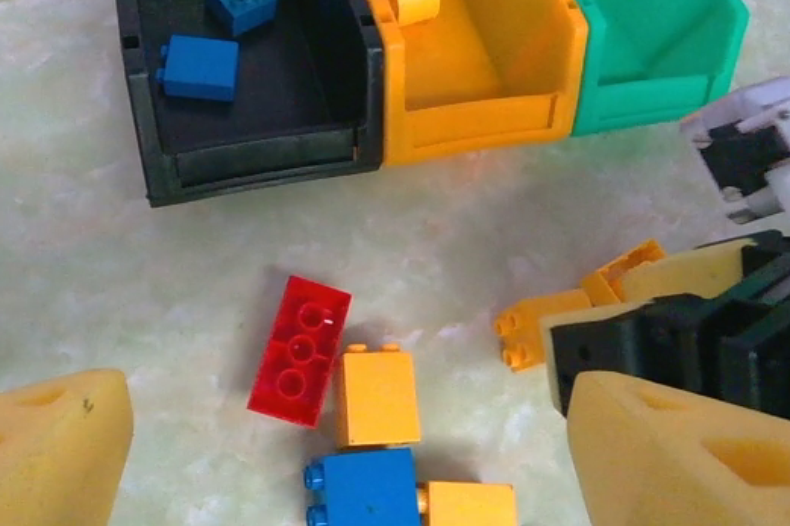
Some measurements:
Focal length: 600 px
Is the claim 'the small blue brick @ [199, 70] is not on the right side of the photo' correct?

Yes.

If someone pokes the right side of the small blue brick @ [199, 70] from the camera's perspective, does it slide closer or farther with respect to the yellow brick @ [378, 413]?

Farther.

